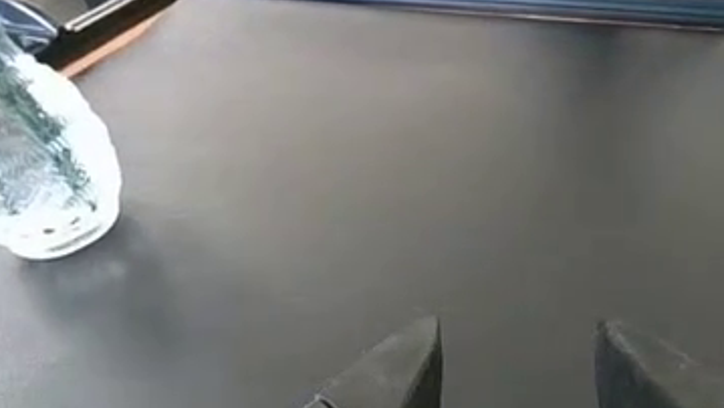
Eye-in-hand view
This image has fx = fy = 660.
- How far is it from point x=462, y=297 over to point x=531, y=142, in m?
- 0.119 meters.
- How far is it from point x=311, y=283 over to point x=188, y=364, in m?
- 0.059 meters.
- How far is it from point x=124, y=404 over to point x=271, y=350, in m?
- 0.057 meters.
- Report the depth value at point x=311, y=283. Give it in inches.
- 11.5 inches.
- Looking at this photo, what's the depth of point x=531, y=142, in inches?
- 13.7 inches.
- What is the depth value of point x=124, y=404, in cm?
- 25.9 centimeters.
